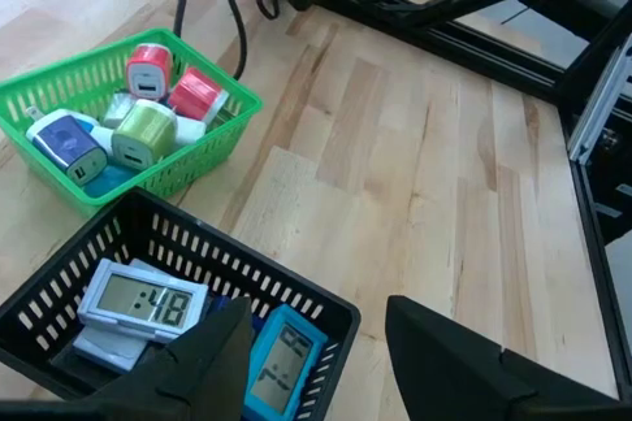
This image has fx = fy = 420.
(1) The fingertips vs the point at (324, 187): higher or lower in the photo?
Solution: In the photo, the fingertips appear lower than the point at (324, 187).
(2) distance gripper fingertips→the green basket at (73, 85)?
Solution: Around 27.9 cm, I'd say.
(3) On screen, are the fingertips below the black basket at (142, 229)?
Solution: Yes.
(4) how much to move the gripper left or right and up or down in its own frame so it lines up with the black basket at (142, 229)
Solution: It's 9.8 cm left and 2.8 cm down in the gripper's frame.
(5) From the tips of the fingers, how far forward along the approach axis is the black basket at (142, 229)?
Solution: It's 14.9 cm.
